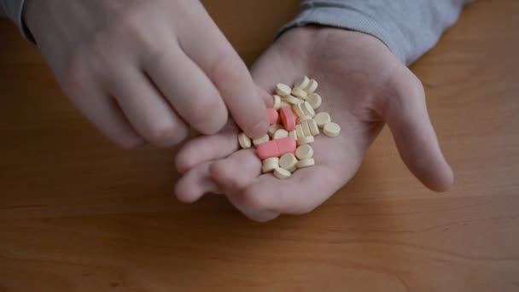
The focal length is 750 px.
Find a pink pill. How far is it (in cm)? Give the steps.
Pixel: (276, 148)
Opposite edges: (256, 153), (294, 143)
Apparent size = √((294 - 256)² + (153 - 143)²) = 39 px
Real size ≈ 1.9 cm
Depth = focal length · real size / apparent size = 750 · 1.9 / 39 = 36.5 cm
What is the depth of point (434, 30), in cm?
43.2
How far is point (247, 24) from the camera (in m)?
0.45
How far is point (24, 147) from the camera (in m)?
0.39
